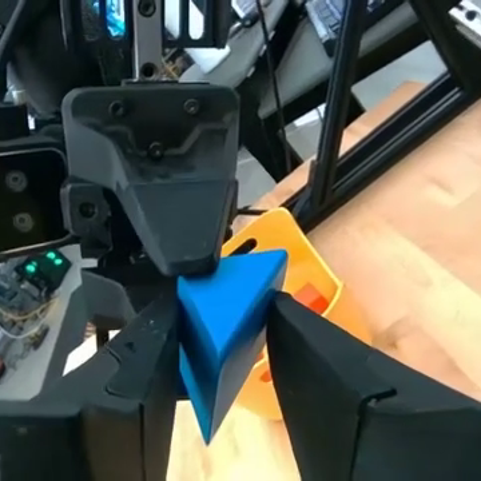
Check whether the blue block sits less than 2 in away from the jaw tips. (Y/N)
Y
